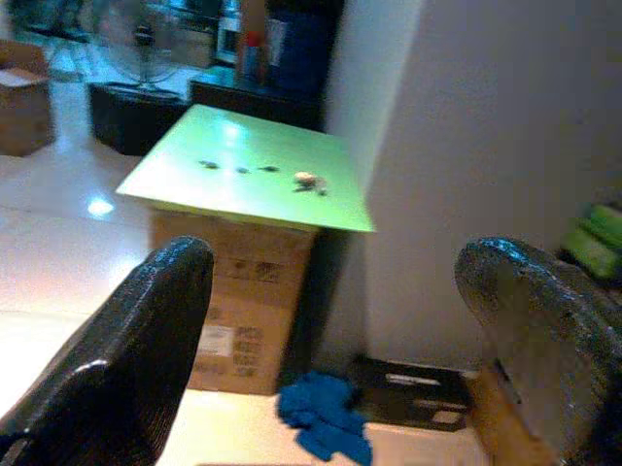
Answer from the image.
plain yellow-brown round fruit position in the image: not in the image
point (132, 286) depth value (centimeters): 7.2
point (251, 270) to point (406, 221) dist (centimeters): 33.8
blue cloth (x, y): (325, 428)
